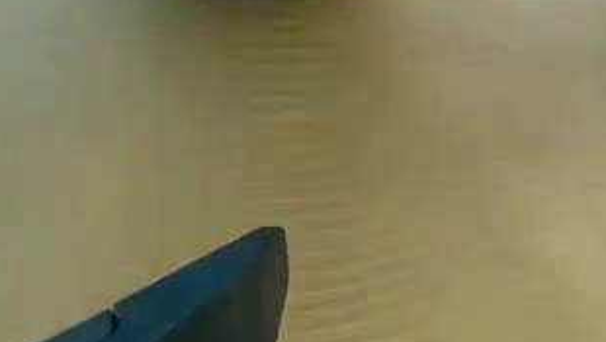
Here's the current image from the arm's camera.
What's the distance from my viewpoint to pixel <532, 323>, in cm?
=> Close to 15.0 centimeters.
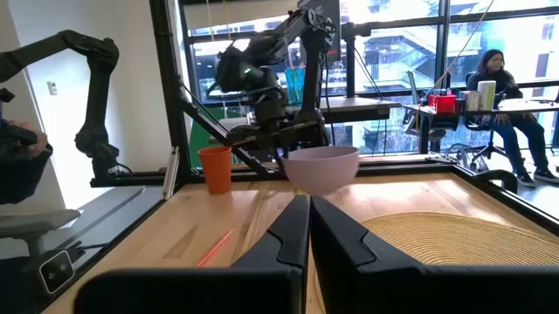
What's the distance from my viewpoint to pixel <350, 121>, in cm?
=> Close to 109.9 centimeters.
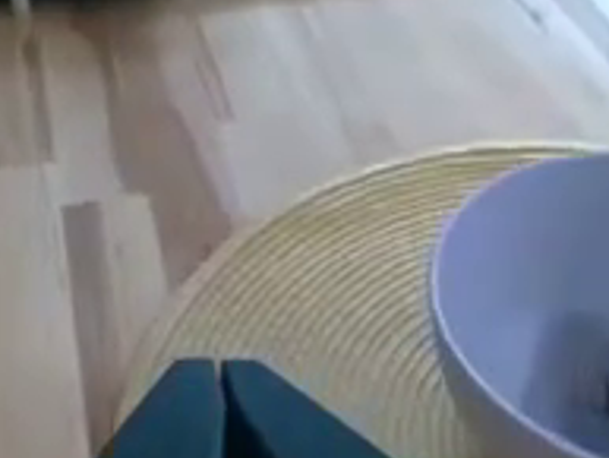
What's the distance from my viewpoint to pixel <159, 434>, in cm?
=> Close to 8.4 centimeters.
